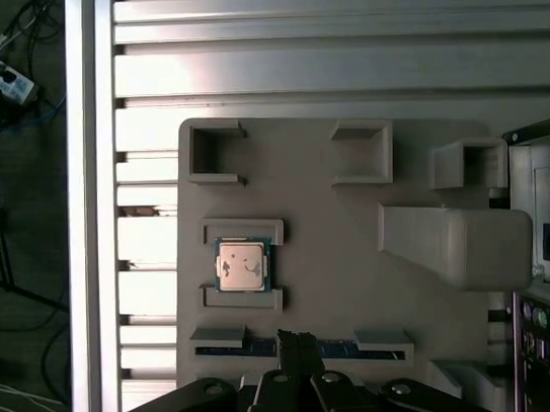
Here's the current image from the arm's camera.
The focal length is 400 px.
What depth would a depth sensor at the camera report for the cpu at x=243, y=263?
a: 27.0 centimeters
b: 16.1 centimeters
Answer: a
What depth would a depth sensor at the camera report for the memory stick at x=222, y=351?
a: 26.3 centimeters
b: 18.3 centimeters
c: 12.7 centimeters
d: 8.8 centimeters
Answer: a
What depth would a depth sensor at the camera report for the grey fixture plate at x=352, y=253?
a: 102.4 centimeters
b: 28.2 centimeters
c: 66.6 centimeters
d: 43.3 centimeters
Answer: b
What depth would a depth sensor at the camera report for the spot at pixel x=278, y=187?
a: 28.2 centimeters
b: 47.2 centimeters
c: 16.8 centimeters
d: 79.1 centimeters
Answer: a
